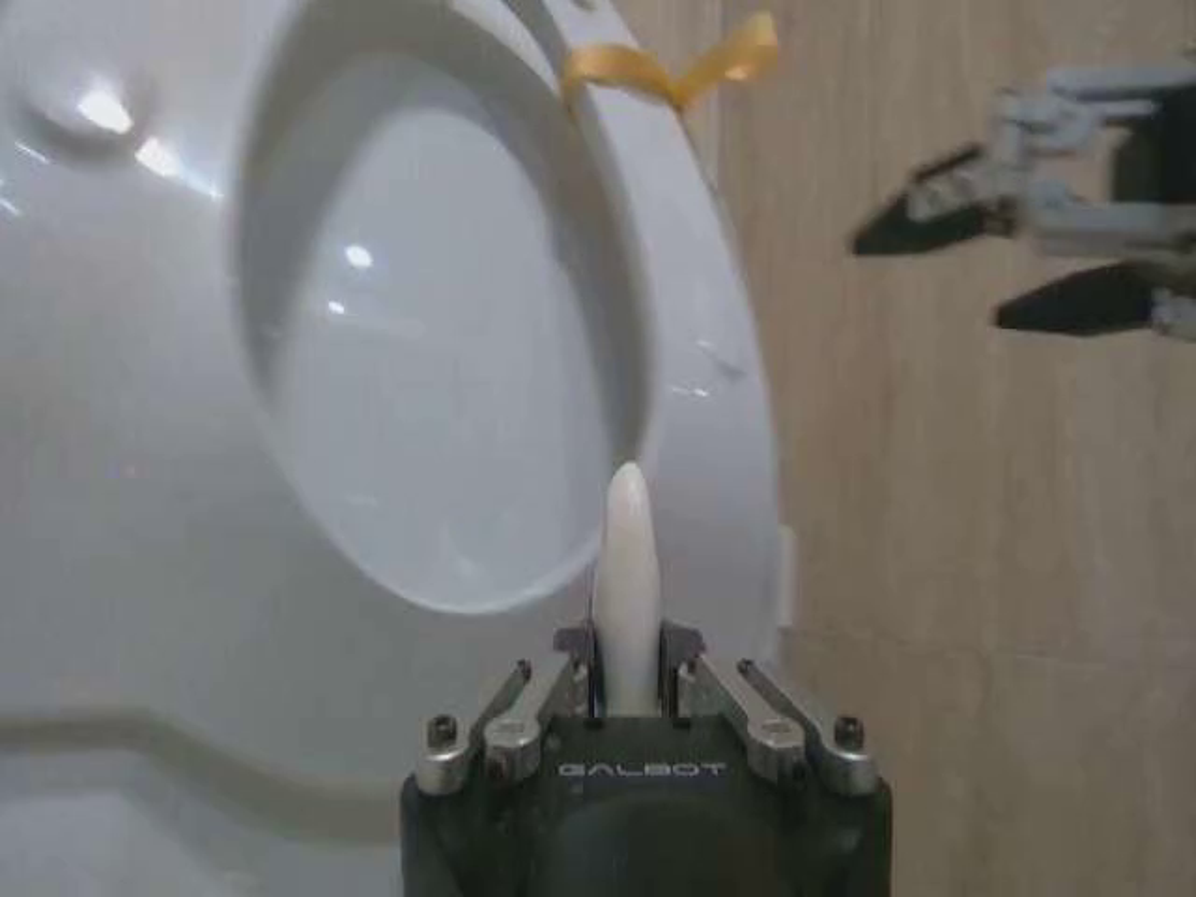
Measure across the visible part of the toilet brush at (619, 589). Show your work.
Actual span ≈ 2.1 cm
Edges: (593, 589), (660, 589)
Span in pixels = 660 − 593 = 67 px
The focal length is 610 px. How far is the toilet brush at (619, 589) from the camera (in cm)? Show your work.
Depth = focal length × actual span ÷ span in pixels = 610 × 2.1 ÷ 67 = 19.1 cm
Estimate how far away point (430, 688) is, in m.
0.25
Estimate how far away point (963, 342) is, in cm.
56.8
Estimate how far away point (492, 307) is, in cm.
37.0
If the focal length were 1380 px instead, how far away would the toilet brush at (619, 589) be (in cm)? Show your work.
Depth = focal length × actual span ÷ span in pixels = 1380 × 2.1 ÷ 67 = 43.3 cm
